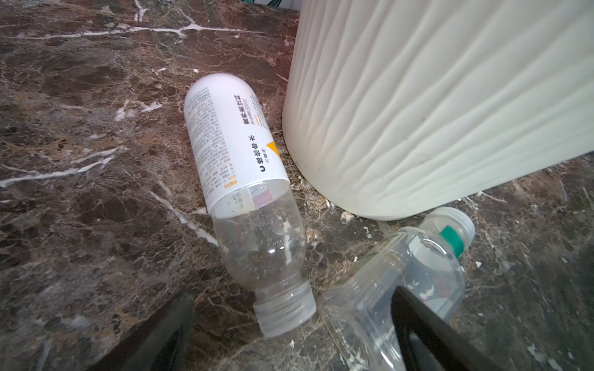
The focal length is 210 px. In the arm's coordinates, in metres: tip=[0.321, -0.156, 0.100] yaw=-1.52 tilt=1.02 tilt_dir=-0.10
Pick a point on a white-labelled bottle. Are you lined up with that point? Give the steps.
White-labelled bottle: pixel (252, 209)
Spot straight below the gripper: (272, 303)
Gap right in the picture ≈ -0.018 m
Gap up in the picture ≈ 0.051 m
Picture right, in the arm's axes = (cos(yaw), sin(yaw)) = (cos(-1.52), sin(-1.52)) = (0.051, -0.999)
Picture up, in the arm's axes = (-sin(yaw), cos(yaw)) = (0.999, 0.051)
Move = gap right × picture right + gap up × picture up = -0.018 × (0.051, -0.999) + 0.051 × (0.999, 0.051) = (0.050, 0.021) m
Target = tip + move = (0.321, -0.156) + (0.050, 0.021) = (0.371, -0.135) m
Length of the move = √(0.050² + 0.021²) = 0.054 m
Lined up (within 0.02 m)? 0.054 ≥ 0.02, so no
